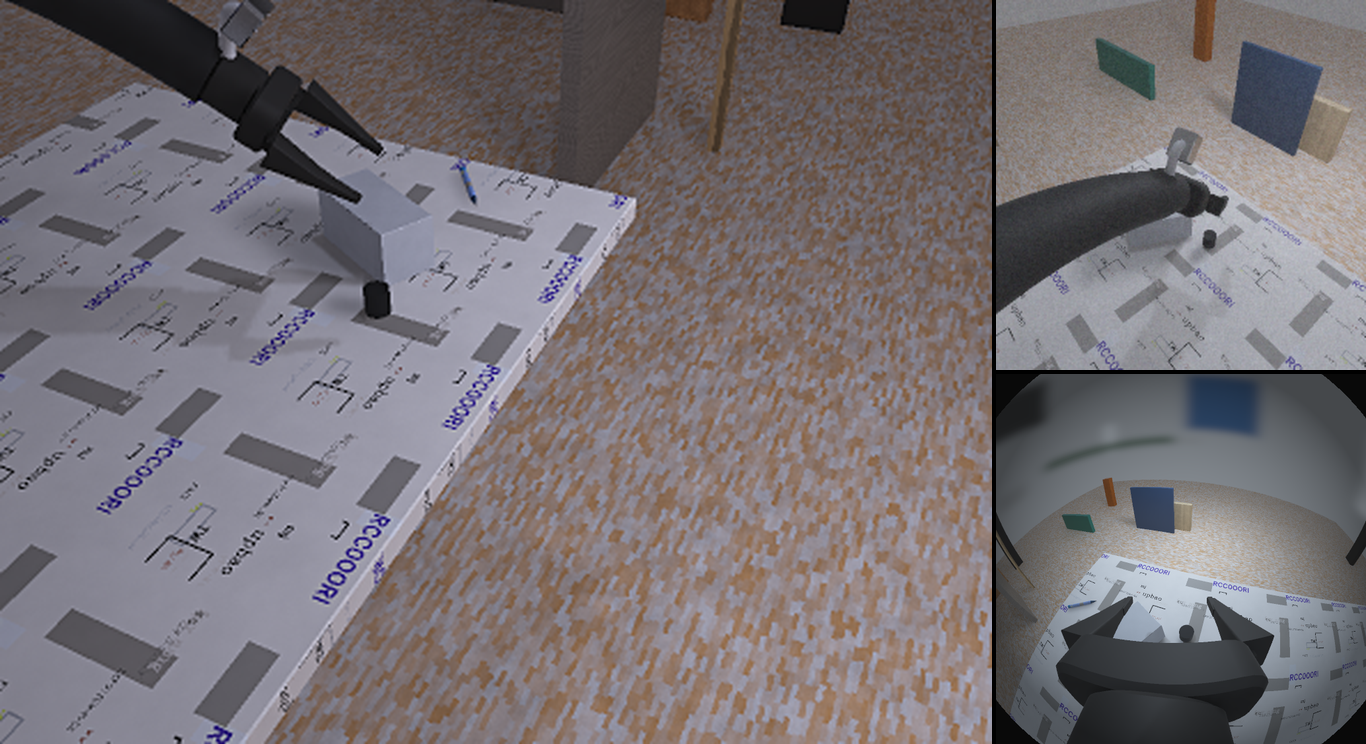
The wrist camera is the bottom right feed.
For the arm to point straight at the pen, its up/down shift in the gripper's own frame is 86 mm down.
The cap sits 242 mm from the camera.
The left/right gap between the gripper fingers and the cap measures 25 mm right.
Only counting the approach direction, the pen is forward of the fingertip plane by 128 mm.
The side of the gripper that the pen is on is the left.
